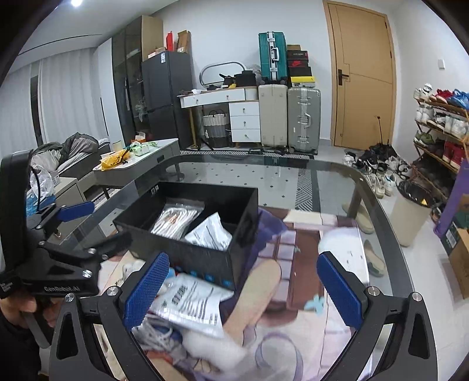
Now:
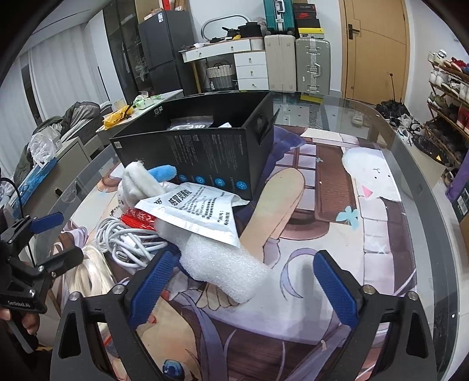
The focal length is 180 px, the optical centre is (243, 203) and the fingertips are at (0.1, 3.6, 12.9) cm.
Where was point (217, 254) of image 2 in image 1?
[209, 343]
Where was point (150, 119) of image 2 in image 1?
[147, 198]
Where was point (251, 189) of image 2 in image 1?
[235, 285]
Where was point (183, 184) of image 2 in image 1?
[180, 277]
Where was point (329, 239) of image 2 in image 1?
[296, 325]
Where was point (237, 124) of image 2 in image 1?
[225, 216]
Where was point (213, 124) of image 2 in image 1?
[204, 210]
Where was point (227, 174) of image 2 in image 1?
[215, 273]
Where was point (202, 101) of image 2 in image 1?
[196, 188]
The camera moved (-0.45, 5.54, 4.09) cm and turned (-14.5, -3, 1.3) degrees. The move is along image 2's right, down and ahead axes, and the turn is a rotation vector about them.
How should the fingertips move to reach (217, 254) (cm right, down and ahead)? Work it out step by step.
Same point in image 1: (209, 343)
Lens distortion: too large to triangulate
Estimated depth ≈ 9.7 cm
Right of the camera = (x - centre x) * depth / focal length = (217 - 243) * 9.7 / 180 = -1.4 cm
Down from the camera = (y - centre y) * depth / focal length = (254 - 203) * 9.7 / 180 = 2.7 cm
Offset = (right, down, depth) - fingertips = (-1.4, 2.7, 9.7) - (0.1, 3.6, 12.9) = (-1.5, -0.9, -3.2) cm
Is that point where the fingertips would close? maybe
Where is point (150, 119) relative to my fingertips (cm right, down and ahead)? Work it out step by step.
Same point in image 1: (147, 198)
Lens distortion: too large to triangulate
Estimated depth ≈ 22.5 cm
Right of the camera ≈ -14.0 cm
Down from the camera ≈ -12.7 cm
Offset = (right, down, depth) - fingertips = (-14.0, -12.7, 22.5) - (0.1, 3.6, 12.9) = (-14.1, -16.3, 9.6) cm
Is that point where the fingertips would close? no
